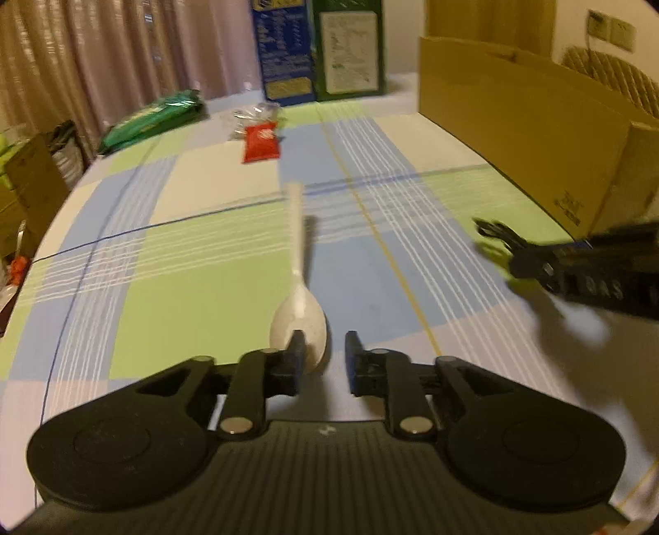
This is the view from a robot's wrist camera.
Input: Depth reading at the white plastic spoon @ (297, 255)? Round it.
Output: Approximately 22 cm.
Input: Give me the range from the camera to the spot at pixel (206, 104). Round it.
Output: Roughly 58 cm from the viewpoint.
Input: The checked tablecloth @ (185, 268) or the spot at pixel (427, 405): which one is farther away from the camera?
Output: The more distant is the checked tablecloth @ (185, 268).
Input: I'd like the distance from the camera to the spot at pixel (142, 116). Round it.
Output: About 45 cm.
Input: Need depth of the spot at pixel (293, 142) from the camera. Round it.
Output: I'd say 38 cm.
